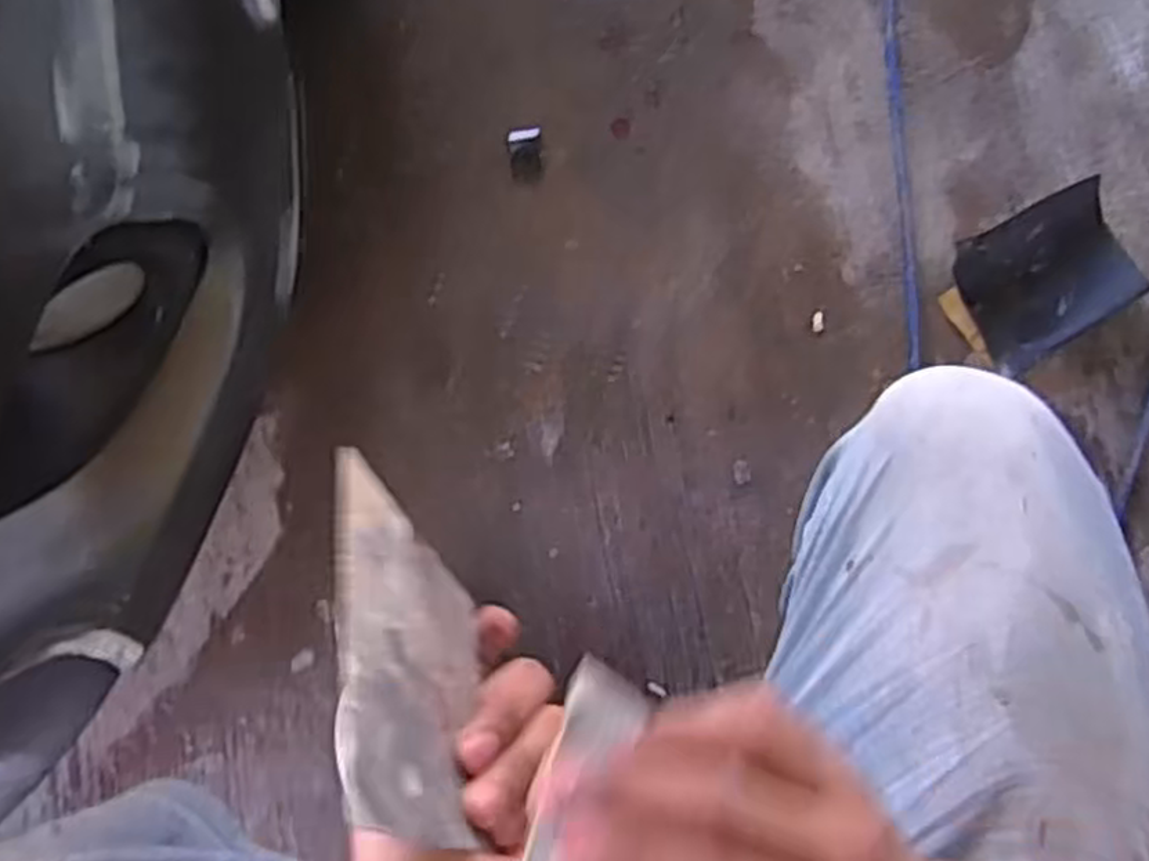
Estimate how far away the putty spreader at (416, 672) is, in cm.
36.3
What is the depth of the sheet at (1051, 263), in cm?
81.3
